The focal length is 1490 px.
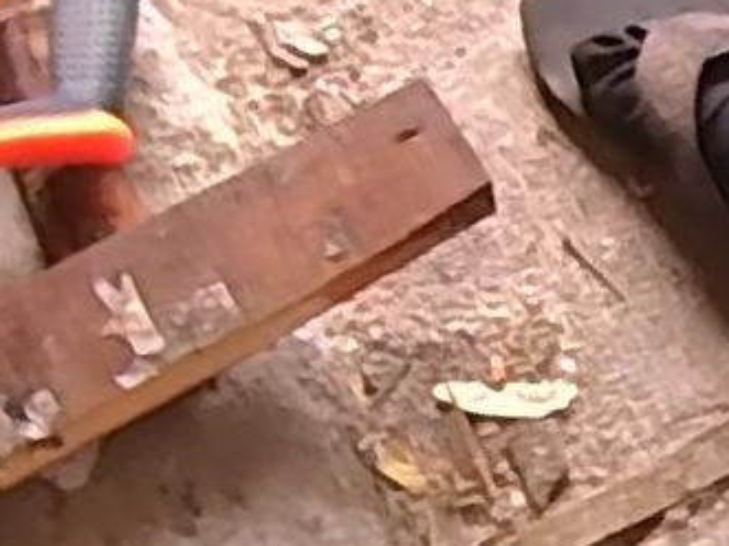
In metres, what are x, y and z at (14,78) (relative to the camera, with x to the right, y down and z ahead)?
(-0.152, -0.084, 0.659)

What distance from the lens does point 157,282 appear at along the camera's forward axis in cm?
57.3

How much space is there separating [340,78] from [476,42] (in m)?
0.07

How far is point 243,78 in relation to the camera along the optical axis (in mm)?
704

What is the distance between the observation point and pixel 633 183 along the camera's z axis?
69.2 centimetres

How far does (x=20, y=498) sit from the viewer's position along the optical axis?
585 mm

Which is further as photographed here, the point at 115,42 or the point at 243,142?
the point at 243,142

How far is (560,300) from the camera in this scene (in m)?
0.67

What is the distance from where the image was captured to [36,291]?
577 millimetres

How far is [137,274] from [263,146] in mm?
136

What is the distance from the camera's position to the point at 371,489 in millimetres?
608

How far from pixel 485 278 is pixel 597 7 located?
14.6 centimetres

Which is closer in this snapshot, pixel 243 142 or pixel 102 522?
pixel 102 522

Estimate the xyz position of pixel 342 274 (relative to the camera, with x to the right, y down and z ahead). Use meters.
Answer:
(-0.008, 0.001, 0.574)

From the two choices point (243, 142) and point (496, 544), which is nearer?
point (496, 544)

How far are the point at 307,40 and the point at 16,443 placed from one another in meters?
0.26

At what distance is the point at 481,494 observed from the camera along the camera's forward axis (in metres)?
0.63

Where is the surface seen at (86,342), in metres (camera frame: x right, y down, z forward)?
(-0.105, 0.027, 0.569)

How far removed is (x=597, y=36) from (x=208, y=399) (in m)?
0.25

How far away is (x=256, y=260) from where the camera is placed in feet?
1.89

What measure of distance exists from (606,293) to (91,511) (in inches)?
9.67
